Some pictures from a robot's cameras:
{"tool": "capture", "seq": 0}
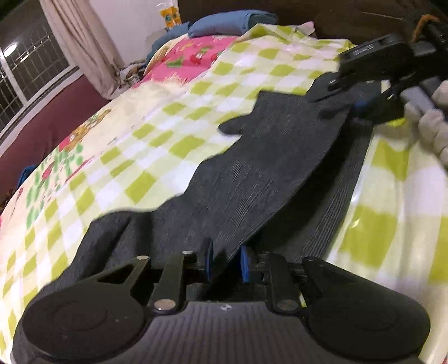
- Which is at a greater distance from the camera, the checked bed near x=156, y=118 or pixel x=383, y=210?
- The checked bed near x=156, y=118
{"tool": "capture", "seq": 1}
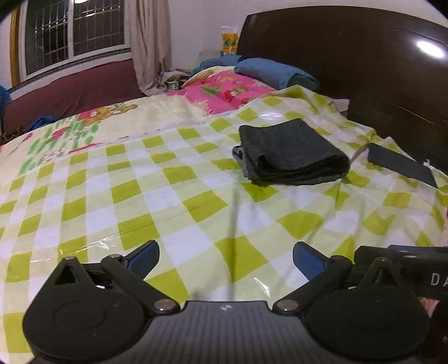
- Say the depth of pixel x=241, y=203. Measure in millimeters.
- 334 millimeters
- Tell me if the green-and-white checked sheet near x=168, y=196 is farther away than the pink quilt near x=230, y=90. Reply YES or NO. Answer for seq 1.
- NO
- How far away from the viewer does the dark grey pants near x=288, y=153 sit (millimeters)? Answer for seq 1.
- 406 millimeters
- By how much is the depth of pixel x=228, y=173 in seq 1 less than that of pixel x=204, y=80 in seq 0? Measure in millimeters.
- 176 millimeters
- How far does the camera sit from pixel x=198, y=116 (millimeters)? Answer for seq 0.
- 462 millimeters
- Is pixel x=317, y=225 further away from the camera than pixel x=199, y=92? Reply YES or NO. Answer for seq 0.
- NO
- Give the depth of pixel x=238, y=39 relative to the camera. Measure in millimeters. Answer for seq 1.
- 1310 millimeters
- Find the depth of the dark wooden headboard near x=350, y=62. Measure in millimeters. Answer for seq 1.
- 632 millimeters
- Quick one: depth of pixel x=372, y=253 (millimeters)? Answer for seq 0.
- 148 millimeters
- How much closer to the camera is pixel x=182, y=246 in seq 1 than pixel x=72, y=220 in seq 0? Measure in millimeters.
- 82 millimeters
